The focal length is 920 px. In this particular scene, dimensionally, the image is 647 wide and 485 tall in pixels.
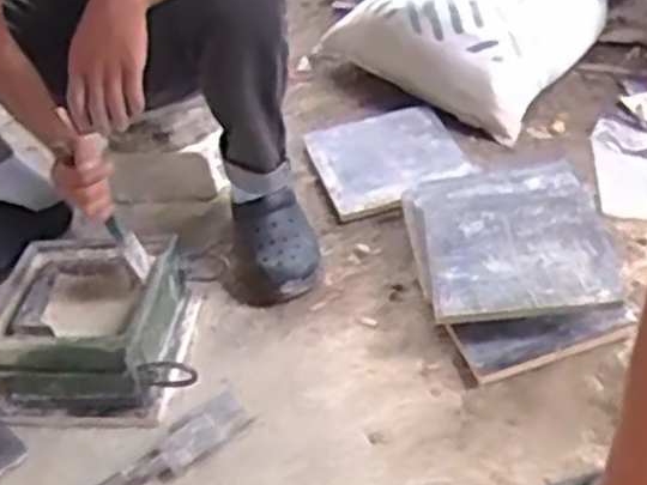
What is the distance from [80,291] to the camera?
1272 mm

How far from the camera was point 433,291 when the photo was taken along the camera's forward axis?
126.4 centimetres

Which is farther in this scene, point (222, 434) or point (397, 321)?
point (397, 321)

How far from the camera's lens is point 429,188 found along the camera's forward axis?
1.470 metres

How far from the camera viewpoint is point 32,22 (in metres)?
1.331

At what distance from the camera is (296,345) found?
1295 millimetres

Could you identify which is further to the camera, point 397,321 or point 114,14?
point 397,321

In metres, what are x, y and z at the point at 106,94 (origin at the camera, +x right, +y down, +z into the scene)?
(-0.241, -0.165, 1.026)

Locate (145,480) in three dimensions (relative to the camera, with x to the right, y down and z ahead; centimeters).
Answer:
(-22.1, 29.7, 114.8)

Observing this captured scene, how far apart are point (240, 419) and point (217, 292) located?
9.62 inches

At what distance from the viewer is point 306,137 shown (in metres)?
1.689

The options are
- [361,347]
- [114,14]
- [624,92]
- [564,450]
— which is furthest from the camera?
[624,92]

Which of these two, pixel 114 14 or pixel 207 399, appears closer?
pixel 114 14

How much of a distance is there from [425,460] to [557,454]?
6.38 inches

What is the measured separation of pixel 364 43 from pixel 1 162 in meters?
0.754

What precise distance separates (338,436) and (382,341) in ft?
0.566

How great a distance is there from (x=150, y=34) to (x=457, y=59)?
29.88 inches

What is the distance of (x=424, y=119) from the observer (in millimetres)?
1651

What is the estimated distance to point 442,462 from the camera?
114.3 centimetres

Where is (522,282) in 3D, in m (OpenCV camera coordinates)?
(0.268, 0.053, 1.231)

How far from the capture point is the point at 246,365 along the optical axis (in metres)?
1.267

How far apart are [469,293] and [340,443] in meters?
0.262

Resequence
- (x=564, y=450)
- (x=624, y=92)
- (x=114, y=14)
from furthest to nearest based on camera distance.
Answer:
(x=624, y=92), (x=564, y=450), (x=114, y=14)
